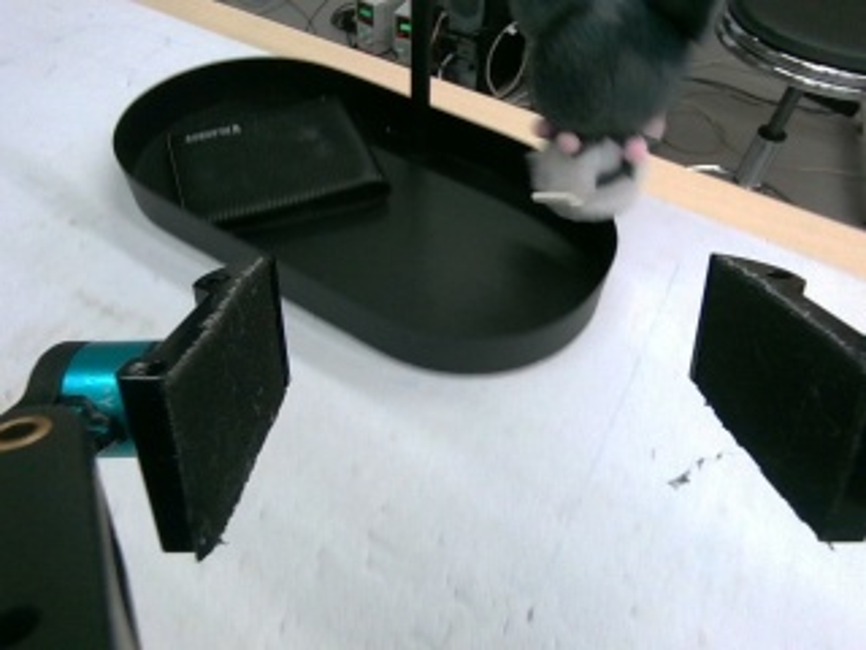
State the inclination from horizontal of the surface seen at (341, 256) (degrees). 0
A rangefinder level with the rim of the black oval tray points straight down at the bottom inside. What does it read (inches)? 1.0
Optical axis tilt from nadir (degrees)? 40
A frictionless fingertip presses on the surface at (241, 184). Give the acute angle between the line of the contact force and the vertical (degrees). 3
